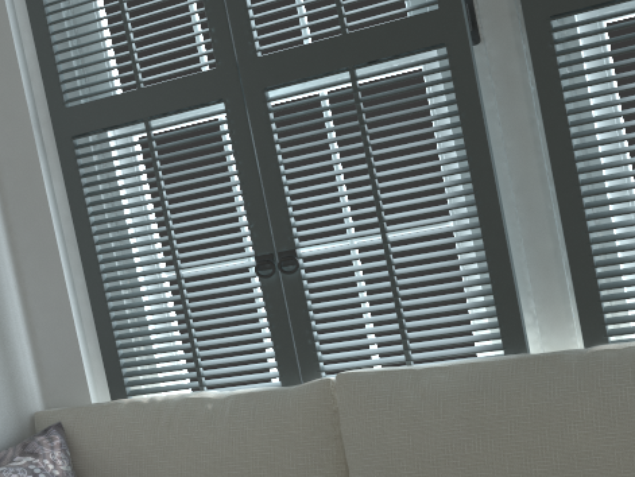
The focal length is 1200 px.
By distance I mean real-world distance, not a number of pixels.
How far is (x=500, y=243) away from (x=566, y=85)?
0.29m

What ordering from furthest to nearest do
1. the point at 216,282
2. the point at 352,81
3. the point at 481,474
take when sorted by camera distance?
the point at 216,282 > the point at 352,81 > the point at 481,474

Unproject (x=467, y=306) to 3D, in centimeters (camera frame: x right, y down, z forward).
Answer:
(26, 12, 218)

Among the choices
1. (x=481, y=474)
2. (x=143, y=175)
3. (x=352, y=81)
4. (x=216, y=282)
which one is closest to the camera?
(x=481, y=474)

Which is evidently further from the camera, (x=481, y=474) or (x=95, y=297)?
(x=95, y=297)

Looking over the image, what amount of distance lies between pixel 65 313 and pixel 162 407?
0.32 metres

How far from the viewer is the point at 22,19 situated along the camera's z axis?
2.48 meters

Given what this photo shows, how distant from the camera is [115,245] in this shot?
2.49 metres

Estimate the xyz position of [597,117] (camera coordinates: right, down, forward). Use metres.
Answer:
(0.46, -0.20, 2.07)

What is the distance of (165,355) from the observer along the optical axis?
251cm

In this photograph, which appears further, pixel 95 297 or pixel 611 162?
pixel 95 297

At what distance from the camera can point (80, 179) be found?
2418 millimetres

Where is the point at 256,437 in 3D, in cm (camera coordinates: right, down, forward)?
(-11, 37, 224)

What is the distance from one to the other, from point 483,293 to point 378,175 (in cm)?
28

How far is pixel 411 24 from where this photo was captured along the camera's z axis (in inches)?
84.7

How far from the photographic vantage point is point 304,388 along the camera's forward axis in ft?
7.38

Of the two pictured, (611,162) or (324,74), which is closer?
(611,162)

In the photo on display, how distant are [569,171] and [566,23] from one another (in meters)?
0.26

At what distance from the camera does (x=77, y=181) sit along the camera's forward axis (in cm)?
242

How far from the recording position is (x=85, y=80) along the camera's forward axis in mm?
2473

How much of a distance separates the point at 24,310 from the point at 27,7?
0.64 m

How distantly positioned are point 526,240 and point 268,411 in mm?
563

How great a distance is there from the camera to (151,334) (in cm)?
240
